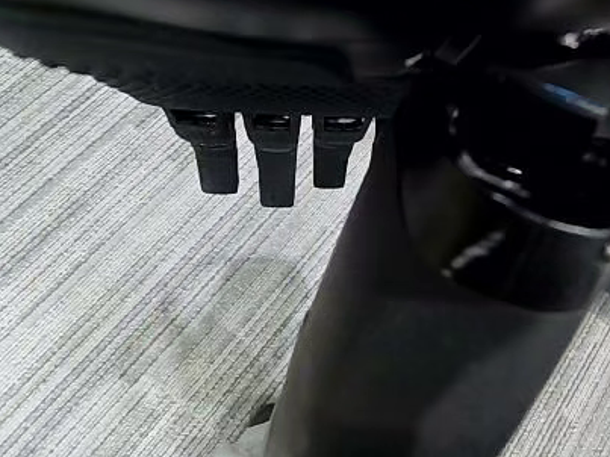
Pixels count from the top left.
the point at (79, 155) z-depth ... 57.2 centimetres
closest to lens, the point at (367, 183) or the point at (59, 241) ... The point at (367, 183)
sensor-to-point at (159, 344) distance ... 55.9 centimetres
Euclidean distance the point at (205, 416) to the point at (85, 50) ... 56.0 centimetres
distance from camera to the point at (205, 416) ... 55.8 centimetres
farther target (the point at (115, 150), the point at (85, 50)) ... The point at (115, 150)
